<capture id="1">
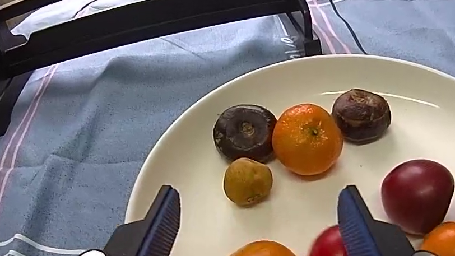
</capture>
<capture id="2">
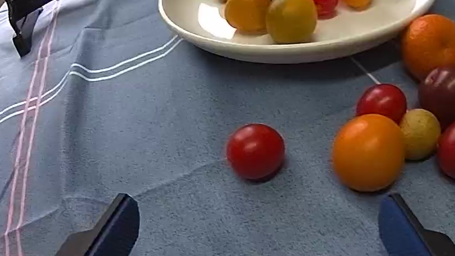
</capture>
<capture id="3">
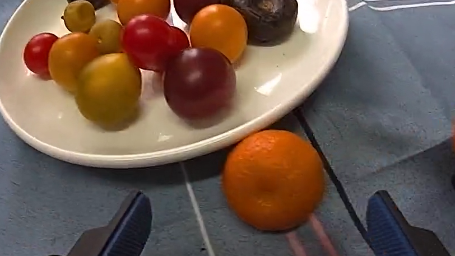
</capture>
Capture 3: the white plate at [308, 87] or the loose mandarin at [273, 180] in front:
the loose mandarin
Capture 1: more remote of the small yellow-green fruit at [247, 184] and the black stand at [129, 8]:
the black stand
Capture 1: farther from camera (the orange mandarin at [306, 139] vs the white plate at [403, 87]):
the white plate
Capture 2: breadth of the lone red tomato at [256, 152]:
32 mm
